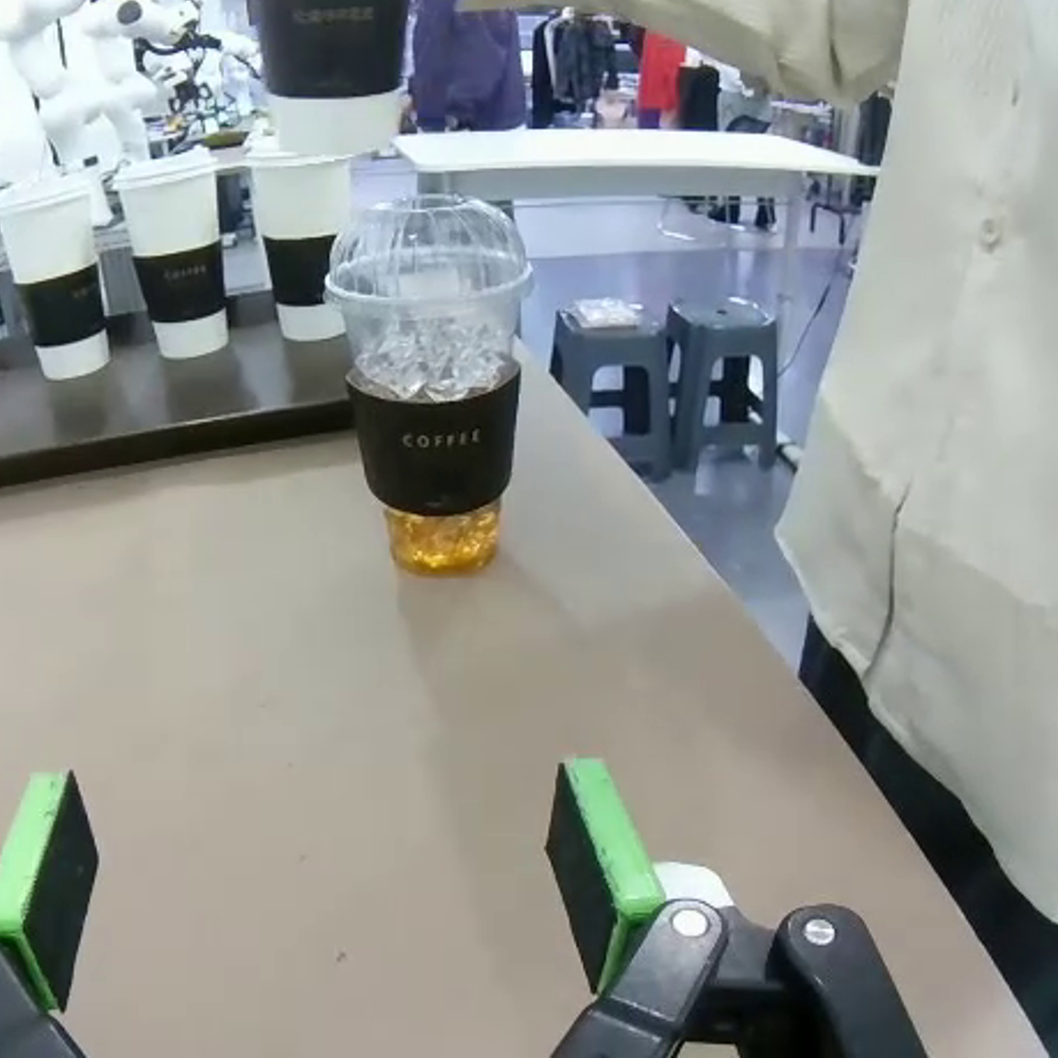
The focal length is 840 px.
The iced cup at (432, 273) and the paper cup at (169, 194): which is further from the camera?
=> The paper cup is farther.
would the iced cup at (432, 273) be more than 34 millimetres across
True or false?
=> true
